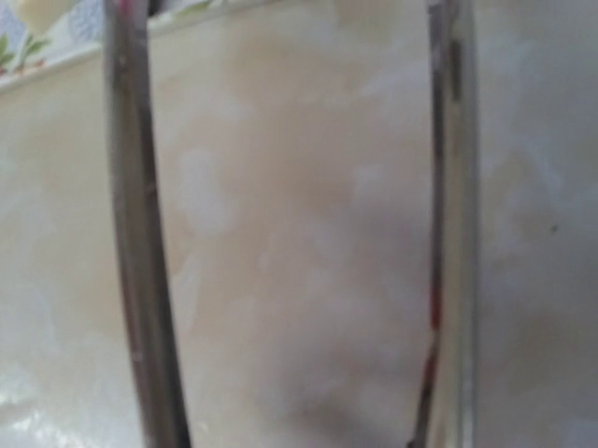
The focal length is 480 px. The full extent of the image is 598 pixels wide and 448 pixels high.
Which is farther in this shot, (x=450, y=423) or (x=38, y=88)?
(x=38, y=88)

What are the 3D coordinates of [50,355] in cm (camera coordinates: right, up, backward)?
(-7.3, -3.9, -13.1)

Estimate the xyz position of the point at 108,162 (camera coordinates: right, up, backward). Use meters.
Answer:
(-0.055, 0.018, -0.136)

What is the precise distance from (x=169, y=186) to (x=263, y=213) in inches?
1.11

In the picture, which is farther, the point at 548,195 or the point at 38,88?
the point at 38,88

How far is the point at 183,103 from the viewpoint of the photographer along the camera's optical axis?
0.14 m

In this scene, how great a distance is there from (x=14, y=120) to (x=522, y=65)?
0.521 ft

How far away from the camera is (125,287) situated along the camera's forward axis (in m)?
0.13

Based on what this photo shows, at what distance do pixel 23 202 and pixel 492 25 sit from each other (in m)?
0.15

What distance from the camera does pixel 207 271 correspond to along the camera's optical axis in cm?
12.8

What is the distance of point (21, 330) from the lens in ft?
0.44

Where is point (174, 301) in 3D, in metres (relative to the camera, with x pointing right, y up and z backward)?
(-0.033, -0.021, -0.128)

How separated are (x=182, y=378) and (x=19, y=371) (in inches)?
2.17

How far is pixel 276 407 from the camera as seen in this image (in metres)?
0.12

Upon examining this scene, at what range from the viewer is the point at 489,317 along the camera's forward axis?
0.12 metres

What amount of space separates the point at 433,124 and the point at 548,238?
43 mm

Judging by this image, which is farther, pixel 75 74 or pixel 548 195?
pixel 75 74

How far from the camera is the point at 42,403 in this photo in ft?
0.43

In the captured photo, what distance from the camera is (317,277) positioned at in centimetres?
12.4

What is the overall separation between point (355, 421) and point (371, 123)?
79mm

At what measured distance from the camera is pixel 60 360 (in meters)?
0.13
